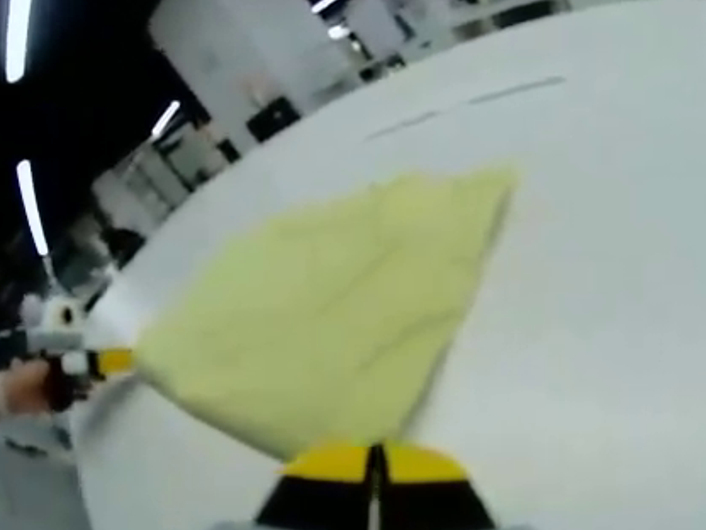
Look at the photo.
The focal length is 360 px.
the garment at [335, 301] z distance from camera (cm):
22
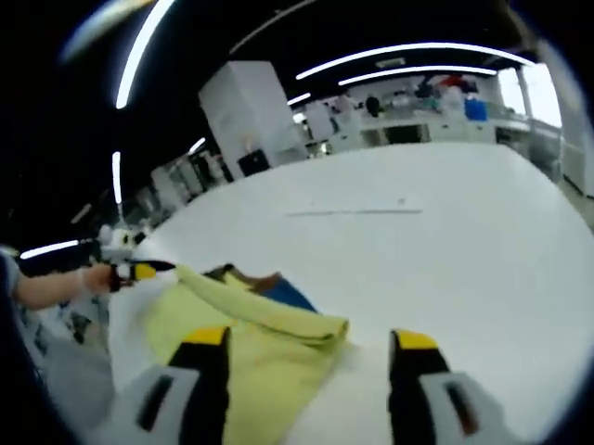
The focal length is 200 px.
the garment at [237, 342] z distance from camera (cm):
19
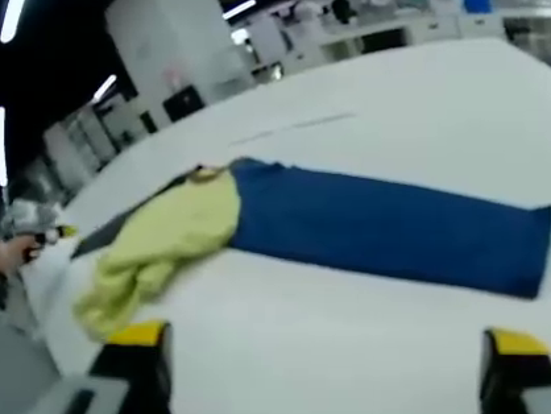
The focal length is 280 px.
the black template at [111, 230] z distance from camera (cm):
56
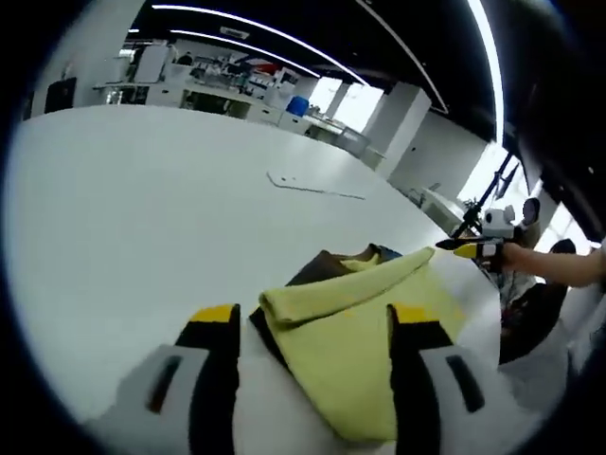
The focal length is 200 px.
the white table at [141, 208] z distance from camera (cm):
18
